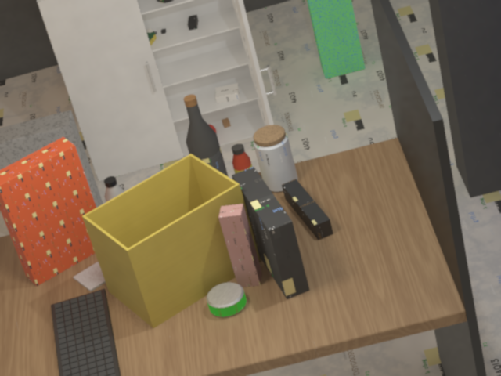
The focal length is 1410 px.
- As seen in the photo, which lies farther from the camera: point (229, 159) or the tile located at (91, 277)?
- Point (229, 159)
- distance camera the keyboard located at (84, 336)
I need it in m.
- 3.12 m
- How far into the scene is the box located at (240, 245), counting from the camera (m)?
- 3.10 m
